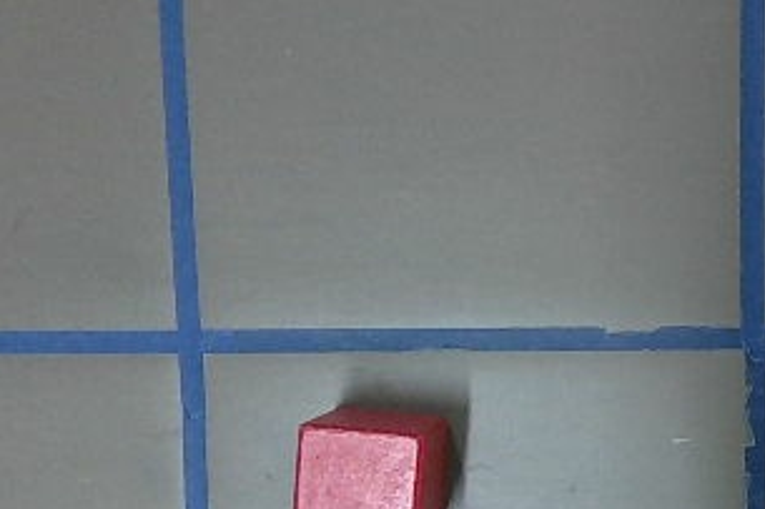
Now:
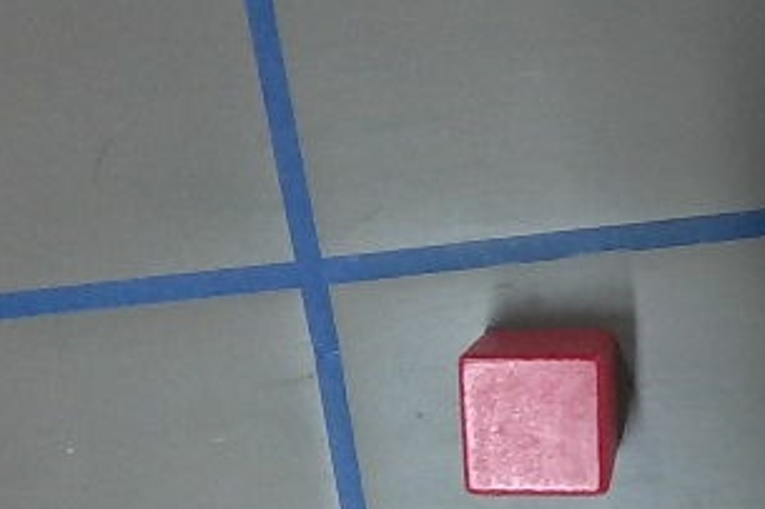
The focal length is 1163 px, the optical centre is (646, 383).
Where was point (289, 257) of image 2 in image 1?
[172, 326]
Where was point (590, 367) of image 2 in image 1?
[412, 444]
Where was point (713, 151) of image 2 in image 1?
[548, 275]
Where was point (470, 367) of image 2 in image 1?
[309, 434]
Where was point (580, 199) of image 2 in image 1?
[431, 302]
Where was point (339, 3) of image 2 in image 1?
[243, 116]
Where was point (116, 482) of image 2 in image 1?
out of view
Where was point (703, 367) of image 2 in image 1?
[523, 458]
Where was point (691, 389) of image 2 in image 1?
[510, 477]
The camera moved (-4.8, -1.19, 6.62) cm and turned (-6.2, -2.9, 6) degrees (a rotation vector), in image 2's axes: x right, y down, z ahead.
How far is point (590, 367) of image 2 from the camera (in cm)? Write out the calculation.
In image 1: (412, 444)
Lens distortion: small
With the camera's turn undone = (412, 444) rotated by (6.2, 2.9, -6) degrees = (474, 339)
Shift in x = 474 - 590 = -116 px
Pixels from centre = 474 - 646 = -172 px
Depth = (focal length · move right - pixels from centre · move ahead) / shift = (1163 · (-4.8) - (-172) · 6.62) / (-116) = (-5582.4 - (-1138.64)) / (-116) = -4443.76 / (-116) = 38.3 cm
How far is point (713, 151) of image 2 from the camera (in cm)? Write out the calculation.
In image 1: (548, 275)
Lens distortion: small
With the camera's turn undone = (548, 275) rotated by (6.2, 2.9, -6) degrees = (588, 155)
Shift in x = 588 - 713 = -125 px
Pixels from centre = 588 - 646 = -58 px
Depth = (focal length · move right - pixels from centre · move ahead) / shift = (1163 · (-4.8) - (-58) · 6.62) / (-125) = (-5582.4 - (-383.96)) / (-125) = -5198.44 / (-125) = 41.6 cm
